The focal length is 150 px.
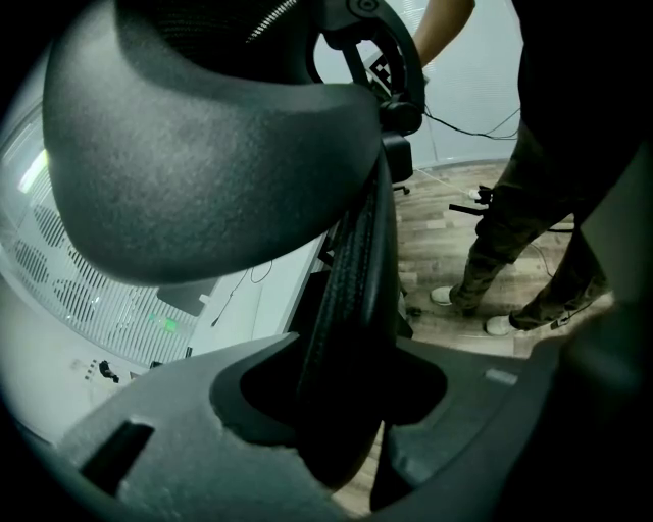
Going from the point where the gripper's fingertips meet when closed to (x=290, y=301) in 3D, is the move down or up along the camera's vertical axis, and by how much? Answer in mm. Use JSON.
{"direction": "down", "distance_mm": 62}

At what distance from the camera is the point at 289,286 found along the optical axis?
1.424ft

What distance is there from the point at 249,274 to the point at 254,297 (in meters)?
0.140

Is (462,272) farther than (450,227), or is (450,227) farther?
(450,227)

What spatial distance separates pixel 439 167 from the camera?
138.6 centimetres

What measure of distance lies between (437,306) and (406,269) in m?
0.336

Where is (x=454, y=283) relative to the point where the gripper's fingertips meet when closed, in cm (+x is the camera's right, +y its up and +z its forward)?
(80.0, -10.5, 69.3)

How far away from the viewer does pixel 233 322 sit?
46.1cm

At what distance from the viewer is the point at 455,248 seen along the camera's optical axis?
0.907m

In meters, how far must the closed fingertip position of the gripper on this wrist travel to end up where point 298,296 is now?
0.324

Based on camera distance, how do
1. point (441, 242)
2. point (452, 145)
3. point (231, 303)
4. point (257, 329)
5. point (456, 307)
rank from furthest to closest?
1. point (452, 145)
2. point (441, 242)
3. point (456, 307)
4. point (231, 303)
5. point (257, 329)

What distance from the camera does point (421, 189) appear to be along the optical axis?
136.4cm

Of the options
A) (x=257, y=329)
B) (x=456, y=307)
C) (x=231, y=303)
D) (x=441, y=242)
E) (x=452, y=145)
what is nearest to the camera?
(x=257, y=329)

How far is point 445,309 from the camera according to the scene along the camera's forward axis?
0.763 metres

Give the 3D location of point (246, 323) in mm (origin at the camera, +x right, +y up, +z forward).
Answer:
(-249, -202, 427)

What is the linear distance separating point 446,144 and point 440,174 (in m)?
0.385

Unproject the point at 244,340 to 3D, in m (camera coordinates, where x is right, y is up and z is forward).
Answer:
(-0.243, -0.240, 0.393)

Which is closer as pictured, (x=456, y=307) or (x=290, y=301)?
(x=290, y=301)

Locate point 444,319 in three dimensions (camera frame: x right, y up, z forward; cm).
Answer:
(68.8, -35.5, 73.7)

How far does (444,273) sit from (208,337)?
52.36 inches

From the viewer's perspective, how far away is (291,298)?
0.409m

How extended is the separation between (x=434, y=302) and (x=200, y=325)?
50.80 inches

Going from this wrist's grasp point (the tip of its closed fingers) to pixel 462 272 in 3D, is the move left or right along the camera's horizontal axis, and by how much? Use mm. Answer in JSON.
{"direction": "right", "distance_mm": 872}

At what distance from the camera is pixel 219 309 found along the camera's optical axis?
55.3cm

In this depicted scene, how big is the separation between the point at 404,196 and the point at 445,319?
124.3cm

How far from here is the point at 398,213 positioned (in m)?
1.365

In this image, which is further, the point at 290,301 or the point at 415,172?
the point at 415,172
